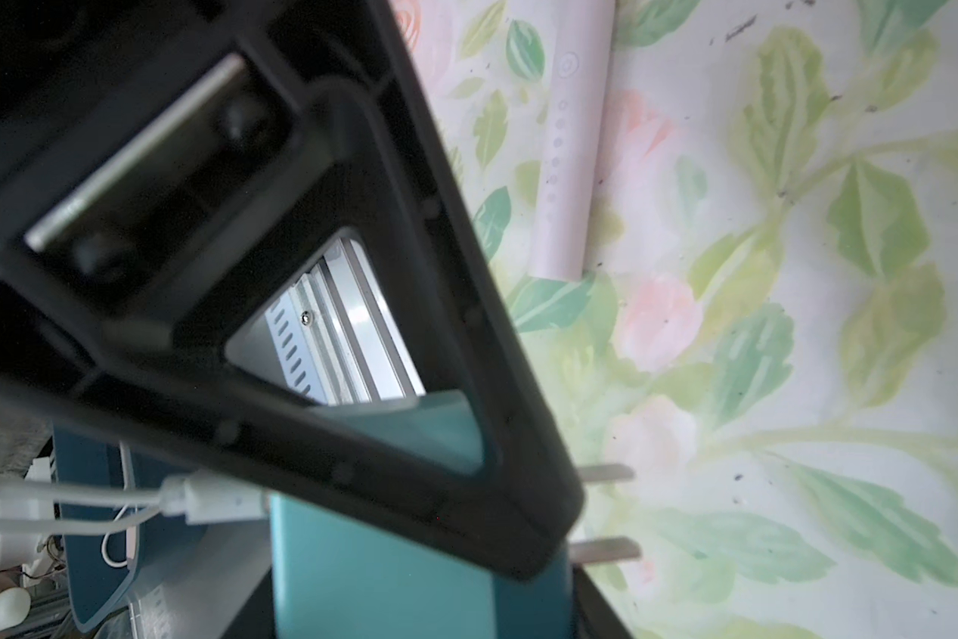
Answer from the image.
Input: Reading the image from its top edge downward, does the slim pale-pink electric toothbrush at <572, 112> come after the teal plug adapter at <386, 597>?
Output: no
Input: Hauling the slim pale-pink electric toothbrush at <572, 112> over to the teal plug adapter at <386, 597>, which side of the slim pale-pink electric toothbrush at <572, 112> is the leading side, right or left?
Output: left
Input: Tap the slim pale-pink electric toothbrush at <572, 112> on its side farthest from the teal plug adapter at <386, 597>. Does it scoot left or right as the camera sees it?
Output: left
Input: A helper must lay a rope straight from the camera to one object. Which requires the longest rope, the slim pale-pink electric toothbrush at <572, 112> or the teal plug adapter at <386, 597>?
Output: the slim pale-pink electric toothbrush
